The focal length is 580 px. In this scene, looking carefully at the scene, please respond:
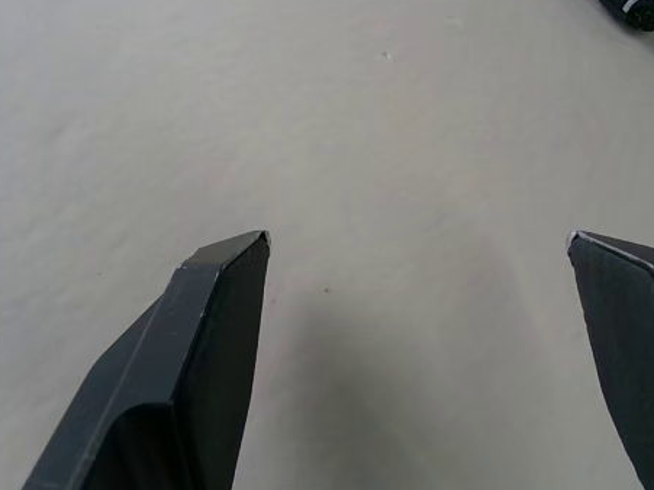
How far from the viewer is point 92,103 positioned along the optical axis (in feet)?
0.429

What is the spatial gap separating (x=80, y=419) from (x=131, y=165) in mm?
76

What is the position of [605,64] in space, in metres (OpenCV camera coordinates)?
(0.083, -0.054, 0.163)

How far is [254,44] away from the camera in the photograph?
14.6cm

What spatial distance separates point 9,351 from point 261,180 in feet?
0.194

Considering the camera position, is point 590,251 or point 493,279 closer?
point 590,251

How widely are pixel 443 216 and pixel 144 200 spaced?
2.64 inches

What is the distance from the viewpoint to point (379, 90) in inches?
5.81

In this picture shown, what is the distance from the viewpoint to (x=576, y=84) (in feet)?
0.520

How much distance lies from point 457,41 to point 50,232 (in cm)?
11.5

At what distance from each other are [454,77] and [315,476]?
0.107 m

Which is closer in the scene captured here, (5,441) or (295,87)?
(5,441)

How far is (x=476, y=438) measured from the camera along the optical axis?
11.5 cm

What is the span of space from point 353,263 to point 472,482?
5.1 centimetres

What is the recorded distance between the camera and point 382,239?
130 mm

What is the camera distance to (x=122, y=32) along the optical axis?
13.9 centimetres

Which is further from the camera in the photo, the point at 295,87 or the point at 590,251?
the point at 295,87

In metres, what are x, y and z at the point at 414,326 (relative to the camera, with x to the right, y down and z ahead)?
(0.019, 0.018, 0.123)

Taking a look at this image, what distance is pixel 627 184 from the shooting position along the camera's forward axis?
0.147 m

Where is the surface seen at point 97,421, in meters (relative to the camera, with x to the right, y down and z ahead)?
(-0.023, 0.018, 0.061)

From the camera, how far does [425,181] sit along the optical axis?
5.44 inches
